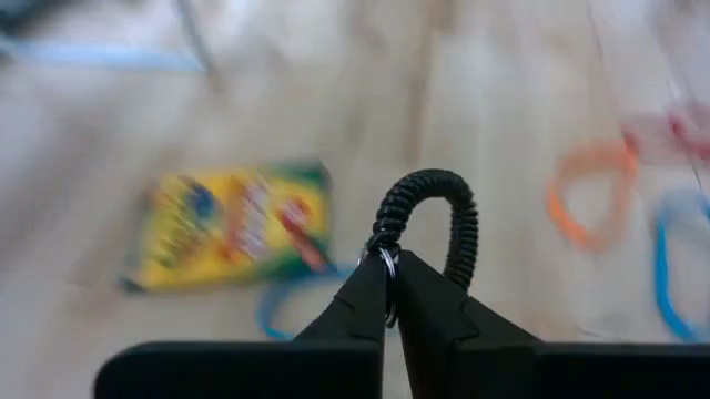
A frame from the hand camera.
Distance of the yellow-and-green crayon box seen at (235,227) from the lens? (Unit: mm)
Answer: 198
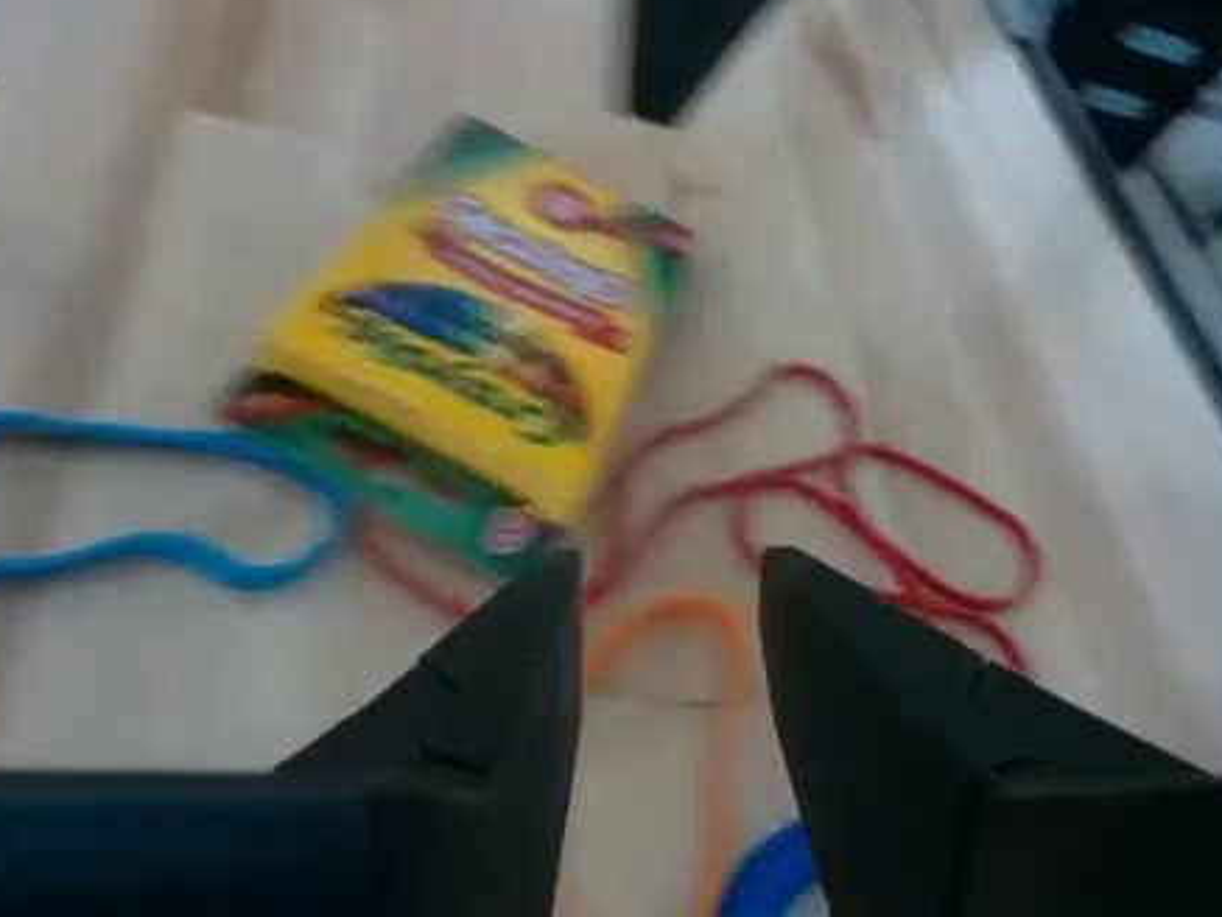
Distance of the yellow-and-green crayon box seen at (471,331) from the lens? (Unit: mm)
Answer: 194
